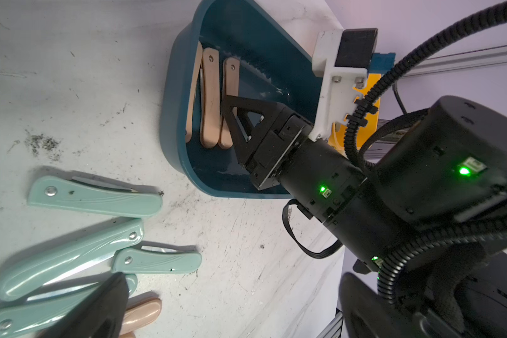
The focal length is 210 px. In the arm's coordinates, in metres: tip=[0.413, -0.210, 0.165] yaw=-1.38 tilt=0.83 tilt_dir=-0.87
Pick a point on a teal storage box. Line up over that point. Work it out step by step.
Teal storage box: at (231, 26)
Spot straight below the gripper: (134, 213)
Gap right in the picture: about 0.091 m
Gap up in the picture: about 0.171 m
Picture right, in the arm's axes = (cos(yaw), sin(yaw)) = (cos(-1.38), sin(-1.38)) = (0.190, -0.982)
Picture up, in the arm's axes = (-sin(yaw), cos(yaw)) = (0.982, 0.190)
Move = gap right * picture right + gap up * picture up = 0.091 * (0.190, -0.982) + 0.171 * (0.982, 0.190) = (0.185, -0.057) m
Goal = tip + move = (0.413, -0.210) + (0.185, -0.057) = (0.598, -0.267) m
Length of the move = sqrt(0.185^2 + (-0.057)^2) = 0.194 m
Already lined up (within 0.02 m)? 0.194 >= 0.02, so no
